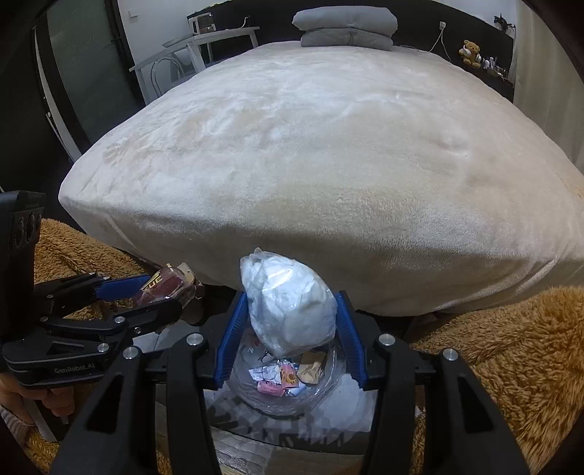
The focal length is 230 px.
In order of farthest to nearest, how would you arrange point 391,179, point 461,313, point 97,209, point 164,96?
1. point 164,96
2. point 97,209
3. point 461,313
4. point 391,179

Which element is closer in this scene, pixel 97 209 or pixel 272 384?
pixel 97 209

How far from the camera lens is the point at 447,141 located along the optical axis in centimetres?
21.1

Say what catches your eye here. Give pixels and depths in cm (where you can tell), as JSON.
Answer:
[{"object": "crumpled white plastic bag", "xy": [288, 303], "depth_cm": 9.3}, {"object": "red packet", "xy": [164, 288], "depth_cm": 14.8}, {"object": "brown fuzzy blanket", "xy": [511, 365]}]

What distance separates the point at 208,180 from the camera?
0.794ft

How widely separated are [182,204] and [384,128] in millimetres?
259

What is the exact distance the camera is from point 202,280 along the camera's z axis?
14.14 inches

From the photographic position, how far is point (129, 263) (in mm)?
349

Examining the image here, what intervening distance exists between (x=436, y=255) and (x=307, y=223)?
0.134 m

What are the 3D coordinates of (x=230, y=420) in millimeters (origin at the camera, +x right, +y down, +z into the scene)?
(-154, 473, 446)

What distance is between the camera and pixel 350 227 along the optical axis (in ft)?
0.658

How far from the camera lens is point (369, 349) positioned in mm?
70

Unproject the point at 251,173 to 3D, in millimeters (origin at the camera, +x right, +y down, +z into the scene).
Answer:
(-41, -75, 234)

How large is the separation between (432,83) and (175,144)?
0.609 m

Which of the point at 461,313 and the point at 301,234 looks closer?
the point at 301,234

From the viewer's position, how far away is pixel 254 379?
481 millimetres

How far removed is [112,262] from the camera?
307 mm

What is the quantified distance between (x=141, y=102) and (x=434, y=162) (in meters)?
1.825
